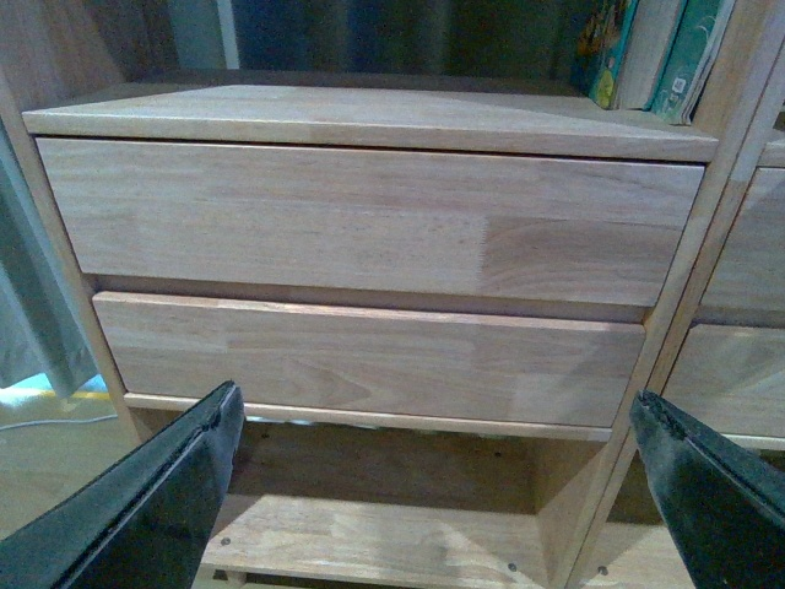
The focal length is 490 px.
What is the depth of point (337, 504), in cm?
85.0
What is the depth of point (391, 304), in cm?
47.9
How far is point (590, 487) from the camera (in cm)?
59.3
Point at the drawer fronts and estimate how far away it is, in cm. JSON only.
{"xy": [368, 215], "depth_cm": 42.1}
